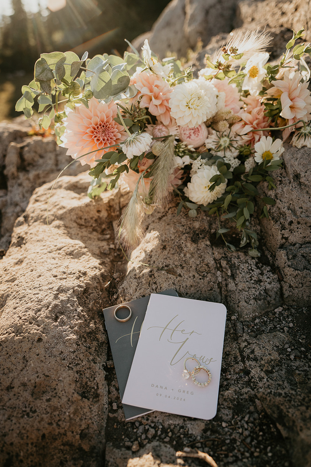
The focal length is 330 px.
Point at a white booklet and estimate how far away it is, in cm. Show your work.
Position in the image: (177, 353)
Edges: (167, 411), (190, 299)
Size in pixels = sqrt((190 - 167)**2 + (411 - 299)**2) = 114 px
Real size ~ 13.2 cm
Depth = focal length * real size / size in pixels = 330 * 13.2 / 114 = 38.2 cm
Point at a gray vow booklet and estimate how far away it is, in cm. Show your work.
Position in the image: (127, 342)
Edges: (126, 419), (129, 302)
Size in pixels = sqrt((129 - 126)**2 + (419 - 302)**2) = 117 px
Real size ~ 14.2 cm
Depth = focal length * real size / size in pixels = 330 * 14.2 / 117 = 40.1 cm
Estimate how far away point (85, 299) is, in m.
0.43
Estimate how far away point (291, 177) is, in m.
0.43
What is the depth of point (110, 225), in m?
0.55
